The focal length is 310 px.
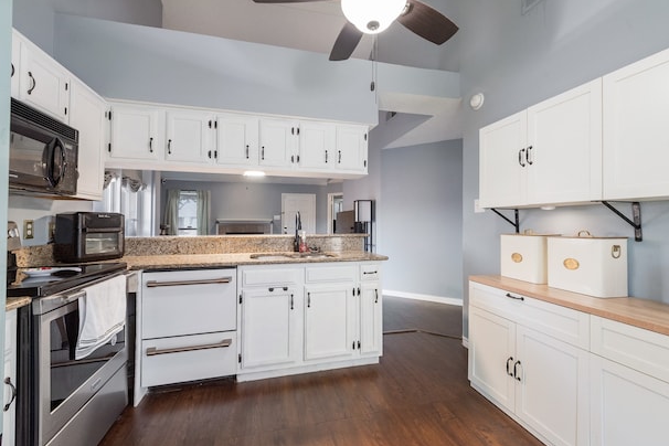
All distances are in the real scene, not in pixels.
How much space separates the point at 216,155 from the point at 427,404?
257 centimetres

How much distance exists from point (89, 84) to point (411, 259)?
4.56 meters

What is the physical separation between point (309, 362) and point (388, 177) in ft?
12.1

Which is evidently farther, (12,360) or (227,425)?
(227,425)

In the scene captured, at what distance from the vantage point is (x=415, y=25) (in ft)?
6.64

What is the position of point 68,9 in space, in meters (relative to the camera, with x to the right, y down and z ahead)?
(-2.08, -1.67, 2.41)

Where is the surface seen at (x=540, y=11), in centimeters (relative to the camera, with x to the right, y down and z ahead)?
(164, -168, 245)

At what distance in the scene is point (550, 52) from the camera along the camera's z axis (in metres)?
2.36

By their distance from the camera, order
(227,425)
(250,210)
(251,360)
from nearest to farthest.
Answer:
(227,425) < (251,360) < (250,210)

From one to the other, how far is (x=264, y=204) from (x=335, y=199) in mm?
1660

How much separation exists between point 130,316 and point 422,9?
2770 mm

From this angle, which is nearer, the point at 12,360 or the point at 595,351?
the point at 12,360

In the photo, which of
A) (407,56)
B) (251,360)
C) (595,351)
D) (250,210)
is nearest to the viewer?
(595,351)

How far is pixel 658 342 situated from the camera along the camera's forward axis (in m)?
1.21

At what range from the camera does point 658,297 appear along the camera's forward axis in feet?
5.36

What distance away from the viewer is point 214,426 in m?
1.87

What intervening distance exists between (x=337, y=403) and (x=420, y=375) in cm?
79

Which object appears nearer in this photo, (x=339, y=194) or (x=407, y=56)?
(x=407, y=56)

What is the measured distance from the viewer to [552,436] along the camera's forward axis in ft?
5.39

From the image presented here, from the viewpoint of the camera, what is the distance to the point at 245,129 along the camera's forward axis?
9.16 ft

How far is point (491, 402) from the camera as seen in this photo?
6.95 feet

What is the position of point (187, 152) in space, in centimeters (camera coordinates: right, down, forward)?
(-127, -60, 264)

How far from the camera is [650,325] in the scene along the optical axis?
123cm
